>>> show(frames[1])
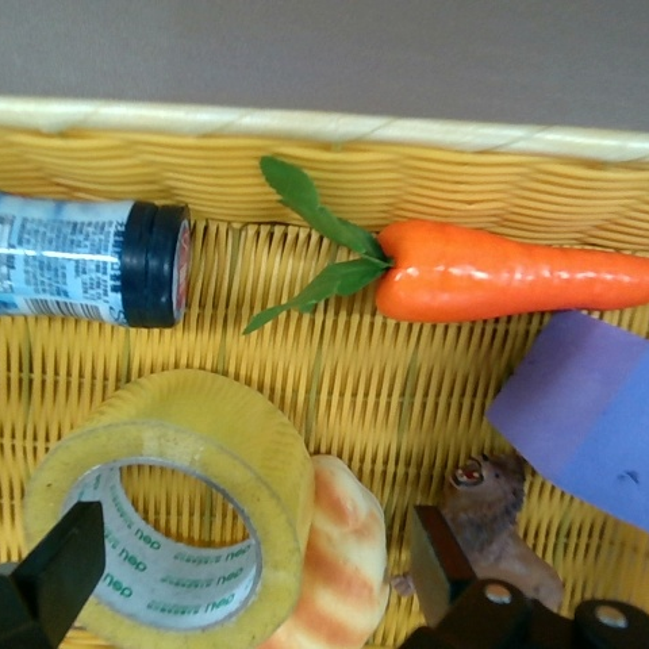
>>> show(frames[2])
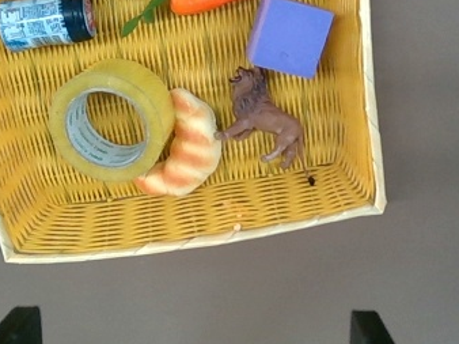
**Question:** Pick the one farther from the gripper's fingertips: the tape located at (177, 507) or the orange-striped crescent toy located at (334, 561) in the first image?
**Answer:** the tape

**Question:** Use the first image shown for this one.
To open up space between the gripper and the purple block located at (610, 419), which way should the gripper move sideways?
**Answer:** left

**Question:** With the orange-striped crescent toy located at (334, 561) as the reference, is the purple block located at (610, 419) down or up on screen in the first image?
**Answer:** up

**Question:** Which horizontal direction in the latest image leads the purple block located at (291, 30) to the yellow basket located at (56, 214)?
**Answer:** left

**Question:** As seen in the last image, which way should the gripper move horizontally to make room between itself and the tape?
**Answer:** right

